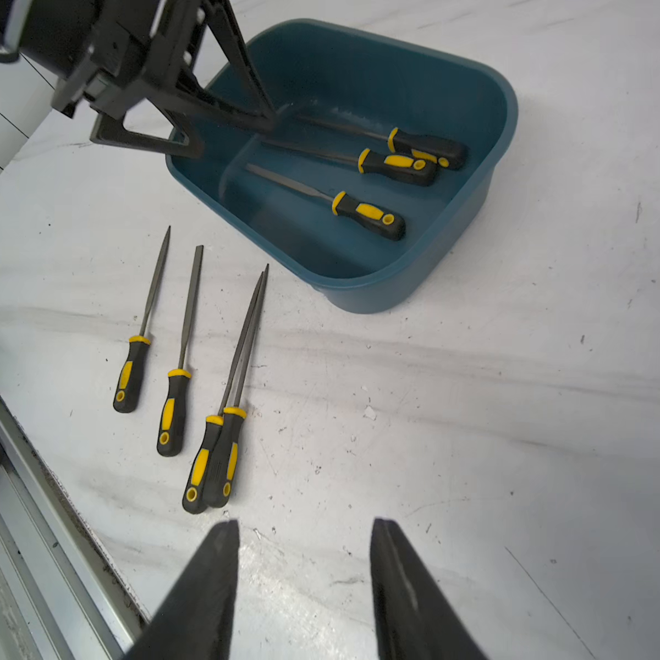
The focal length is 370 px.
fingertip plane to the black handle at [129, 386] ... 7.4 inches
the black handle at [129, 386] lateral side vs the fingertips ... left
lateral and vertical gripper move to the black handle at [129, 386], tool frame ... left by 5.8 inches; down by 3.4 inches
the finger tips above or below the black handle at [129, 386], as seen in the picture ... below
